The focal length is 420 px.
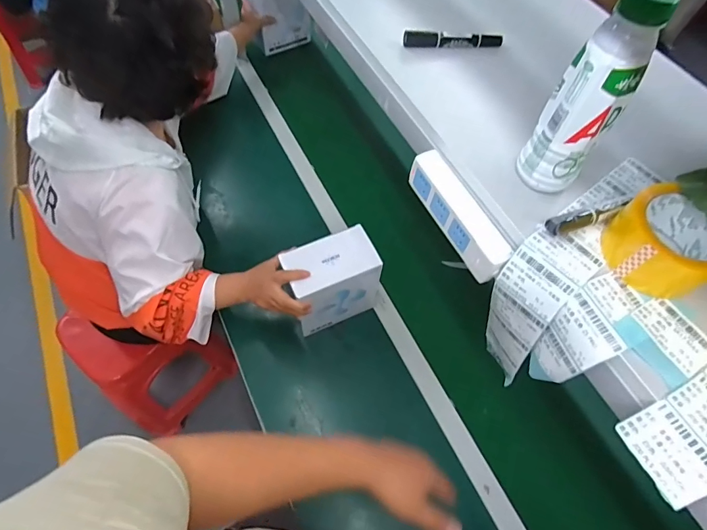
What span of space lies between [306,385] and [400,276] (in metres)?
0.309

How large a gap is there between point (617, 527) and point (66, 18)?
3.855ft

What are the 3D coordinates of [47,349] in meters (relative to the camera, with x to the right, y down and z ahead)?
(-1.095, 0.303, 1.480)

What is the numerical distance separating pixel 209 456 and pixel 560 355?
364 mm

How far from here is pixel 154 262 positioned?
73.6cm

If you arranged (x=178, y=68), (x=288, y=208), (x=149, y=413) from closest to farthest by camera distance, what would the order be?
1. (x=178, y=68)
2. (x=288, y=208)
3. (x=149, y=413)

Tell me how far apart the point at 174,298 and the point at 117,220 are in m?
0.164

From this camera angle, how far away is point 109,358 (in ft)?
3.638

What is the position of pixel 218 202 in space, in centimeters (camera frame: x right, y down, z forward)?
(-34.1, -15.8, 104.5)

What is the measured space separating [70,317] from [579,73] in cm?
130.2

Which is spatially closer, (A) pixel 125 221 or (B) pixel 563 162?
(B) pixel 563 162

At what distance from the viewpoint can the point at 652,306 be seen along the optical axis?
0.410 meters

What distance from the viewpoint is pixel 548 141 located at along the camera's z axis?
0.427 meters

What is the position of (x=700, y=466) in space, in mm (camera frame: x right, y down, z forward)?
(283, 165, 343)

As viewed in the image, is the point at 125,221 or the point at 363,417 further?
the point at 363,417

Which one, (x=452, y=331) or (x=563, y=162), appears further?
(x=452, y=331)

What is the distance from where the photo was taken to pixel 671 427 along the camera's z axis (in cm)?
35.8

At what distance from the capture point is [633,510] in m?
0.716

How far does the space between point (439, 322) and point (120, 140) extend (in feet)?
2.250

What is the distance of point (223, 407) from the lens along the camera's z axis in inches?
51.89

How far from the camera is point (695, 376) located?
0.377 metres

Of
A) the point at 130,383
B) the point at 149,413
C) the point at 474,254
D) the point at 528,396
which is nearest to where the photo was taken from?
the point at 474,254

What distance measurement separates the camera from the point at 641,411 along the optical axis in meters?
0.374
